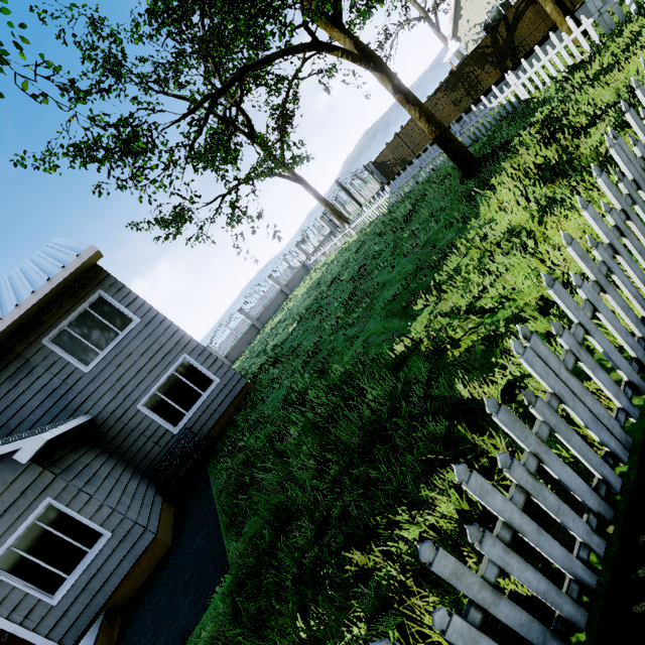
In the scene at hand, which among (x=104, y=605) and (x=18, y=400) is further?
(x=18, y=400)

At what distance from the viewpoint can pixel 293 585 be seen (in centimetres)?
325

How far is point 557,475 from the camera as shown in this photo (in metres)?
1.71

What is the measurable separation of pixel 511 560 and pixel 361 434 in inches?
102

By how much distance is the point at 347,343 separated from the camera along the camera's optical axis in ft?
22.5

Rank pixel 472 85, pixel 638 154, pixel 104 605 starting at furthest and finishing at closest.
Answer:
pixel 472 85
pixel 104 605
pixel 638 154

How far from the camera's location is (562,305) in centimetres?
195

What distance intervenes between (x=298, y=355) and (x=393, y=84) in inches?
281

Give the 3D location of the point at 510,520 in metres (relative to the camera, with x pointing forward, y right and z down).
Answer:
(1.55, 0.90, 0.95)

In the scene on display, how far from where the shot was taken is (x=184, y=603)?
4.71 m

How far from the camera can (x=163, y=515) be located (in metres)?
7.74

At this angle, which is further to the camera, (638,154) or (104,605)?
(104,605)

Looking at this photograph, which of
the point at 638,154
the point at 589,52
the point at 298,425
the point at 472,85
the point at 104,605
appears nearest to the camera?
the point at 638,154

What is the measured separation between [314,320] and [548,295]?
319 inches

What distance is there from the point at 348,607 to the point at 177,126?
7690 mm

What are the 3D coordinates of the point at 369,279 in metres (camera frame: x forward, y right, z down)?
(8.93, 1.30, -1.19)

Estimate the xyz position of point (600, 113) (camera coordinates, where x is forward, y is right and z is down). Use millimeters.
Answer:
(5273, 4540, -3419)

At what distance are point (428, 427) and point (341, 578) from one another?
5.07 ft

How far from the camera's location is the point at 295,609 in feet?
9.71

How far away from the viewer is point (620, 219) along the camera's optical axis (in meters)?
2.33

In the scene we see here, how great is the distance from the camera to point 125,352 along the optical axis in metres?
9.48

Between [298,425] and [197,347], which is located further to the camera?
[197,347]

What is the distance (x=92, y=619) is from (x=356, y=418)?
6725 millimetres
